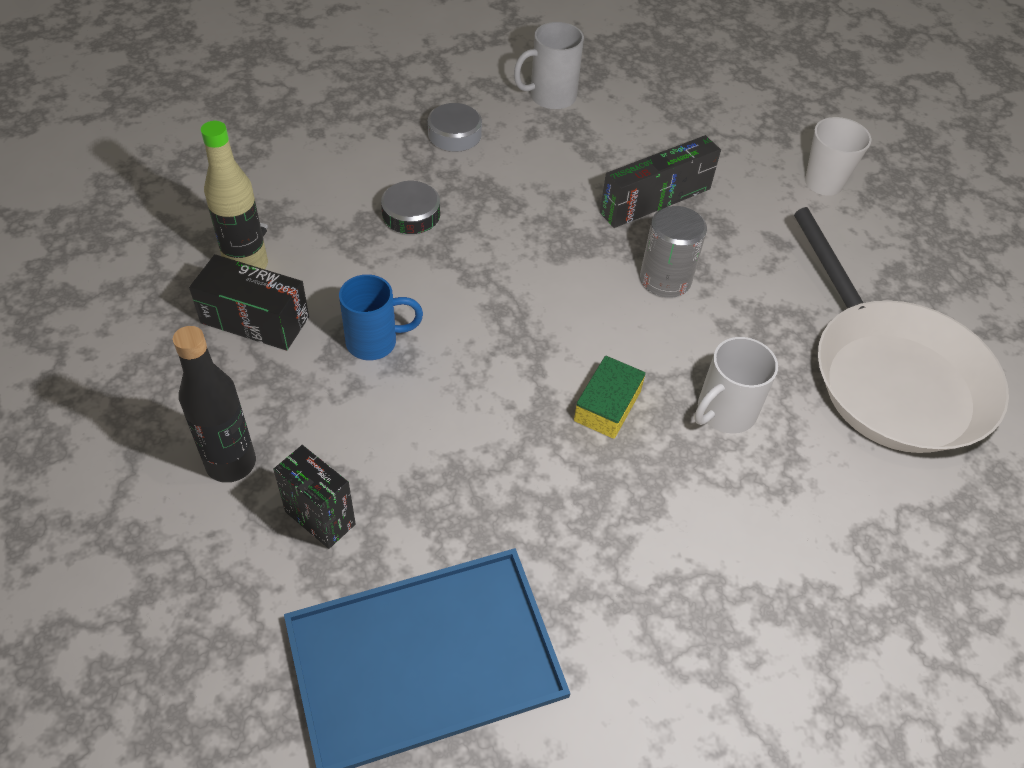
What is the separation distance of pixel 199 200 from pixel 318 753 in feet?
2.749

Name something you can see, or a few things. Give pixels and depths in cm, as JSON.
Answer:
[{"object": "box", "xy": [659, 181], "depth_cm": 140.5}, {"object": "bottle", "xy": [212, 410], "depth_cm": 102.8}]

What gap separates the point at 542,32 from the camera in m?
1.554

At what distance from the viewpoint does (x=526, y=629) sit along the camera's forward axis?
1042mm

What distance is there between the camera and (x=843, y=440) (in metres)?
1.217

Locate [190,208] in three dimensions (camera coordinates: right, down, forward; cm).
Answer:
(-47.0, -25.7, 141.3)

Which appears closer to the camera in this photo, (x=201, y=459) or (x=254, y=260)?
(x=201, y=459)

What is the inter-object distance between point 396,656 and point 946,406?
0.769 m

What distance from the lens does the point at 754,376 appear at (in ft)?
4.008

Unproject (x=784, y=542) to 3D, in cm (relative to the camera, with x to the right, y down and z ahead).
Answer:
(31.7, 18.5, 112.5)

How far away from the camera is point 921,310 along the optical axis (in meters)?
1.302

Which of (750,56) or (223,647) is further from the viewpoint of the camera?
(750,56)

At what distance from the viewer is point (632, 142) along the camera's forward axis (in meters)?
1.552

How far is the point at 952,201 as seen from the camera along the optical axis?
4.928 ft

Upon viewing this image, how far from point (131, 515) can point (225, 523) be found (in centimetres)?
10.8

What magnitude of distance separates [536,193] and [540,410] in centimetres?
40.5

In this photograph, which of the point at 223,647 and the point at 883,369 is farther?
the point at 883,369

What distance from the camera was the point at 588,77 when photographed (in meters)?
1.651
